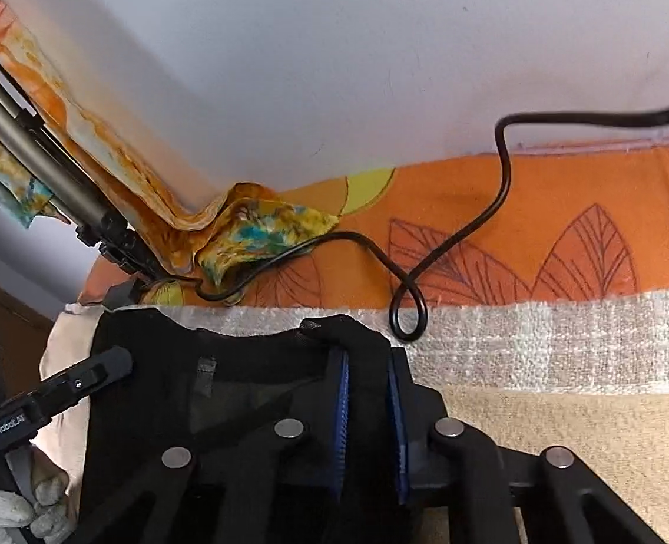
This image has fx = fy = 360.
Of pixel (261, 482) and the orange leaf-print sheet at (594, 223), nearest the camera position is pixel (261, 482).
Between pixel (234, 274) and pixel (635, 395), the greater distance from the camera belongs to pixel (234, 274).
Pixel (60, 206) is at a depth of 0.193 m.
